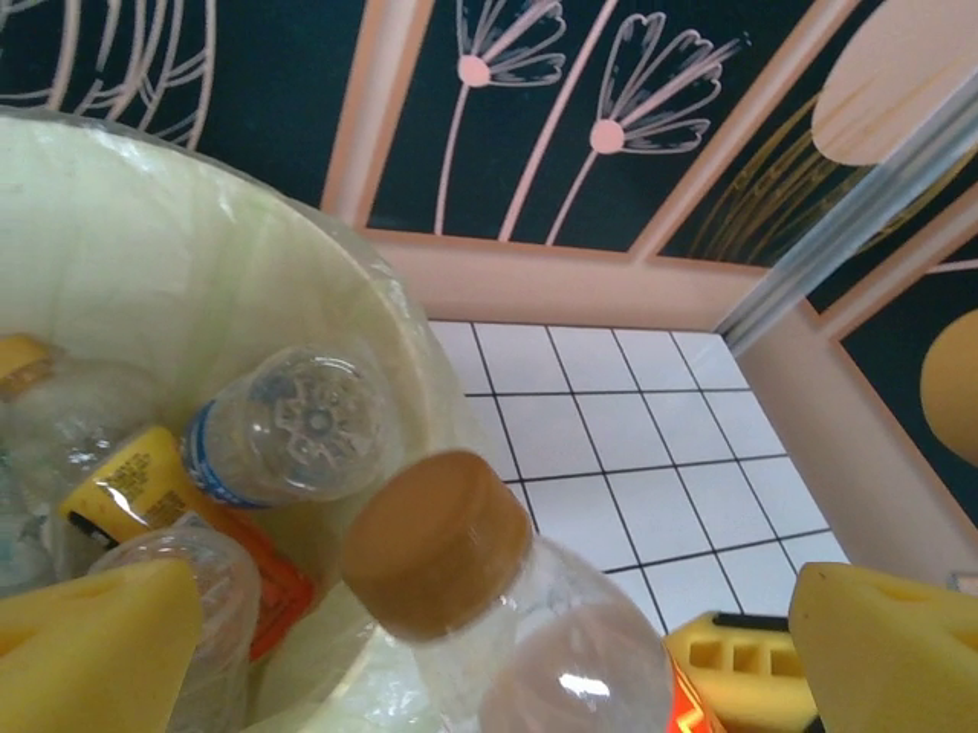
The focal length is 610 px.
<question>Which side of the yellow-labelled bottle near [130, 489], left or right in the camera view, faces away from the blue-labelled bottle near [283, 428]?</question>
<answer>left</answer>
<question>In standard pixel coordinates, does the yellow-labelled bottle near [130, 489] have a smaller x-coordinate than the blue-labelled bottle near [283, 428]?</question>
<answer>yes</answer>
